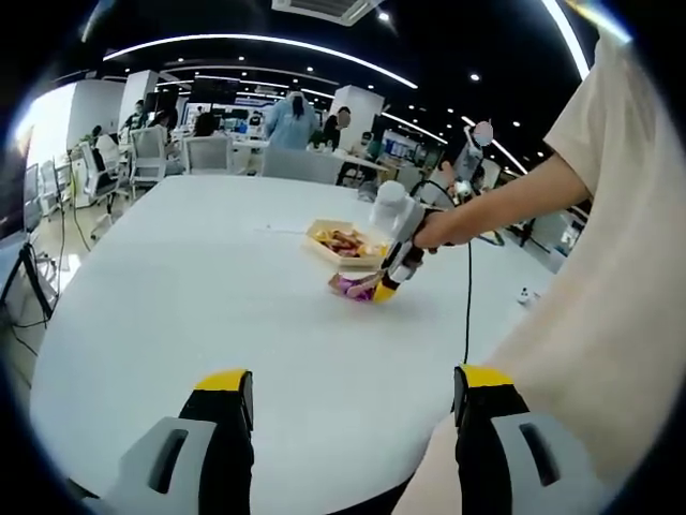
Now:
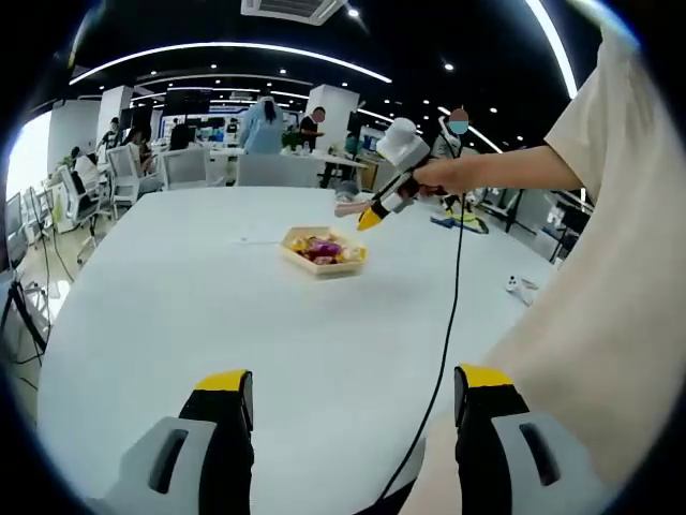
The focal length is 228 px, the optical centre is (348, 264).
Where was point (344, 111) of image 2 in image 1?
[369, 113]
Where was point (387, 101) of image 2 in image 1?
[411, 107]
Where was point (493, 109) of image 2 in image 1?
[516, 123]
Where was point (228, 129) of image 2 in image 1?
[251, 122]
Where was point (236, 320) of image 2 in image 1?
[256, 302]
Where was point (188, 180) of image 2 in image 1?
[209, 167]
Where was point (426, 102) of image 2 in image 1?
[450, 111]
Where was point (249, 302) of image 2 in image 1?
[270, 286]
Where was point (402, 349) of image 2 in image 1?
[417, 344]
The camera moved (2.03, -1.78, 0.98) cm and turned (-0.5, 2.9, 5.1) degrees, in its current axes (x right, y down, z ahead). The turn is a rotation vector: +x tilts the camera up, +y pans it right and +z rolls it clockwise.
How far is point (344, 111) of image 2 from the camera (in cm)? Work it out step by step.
In image 1: (369, 113)
Lens distortion: too large to triangulate
Depth: about 478.9 cm
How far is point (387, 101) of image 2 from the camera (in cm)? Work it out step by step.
In image 1: (411, 107)
Lens distortion: too large to triangulate
Depth: about 480.4 cm
